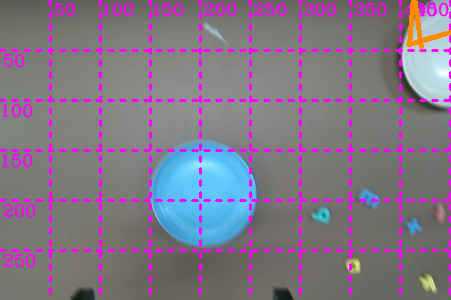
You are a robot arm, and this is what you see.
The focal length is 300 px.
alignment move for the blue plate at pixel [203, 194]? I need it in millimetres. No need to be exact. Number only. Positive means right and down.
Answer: (9, -1)
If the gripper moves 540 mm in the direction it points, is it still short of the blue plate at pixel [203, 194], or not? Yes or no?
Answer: no
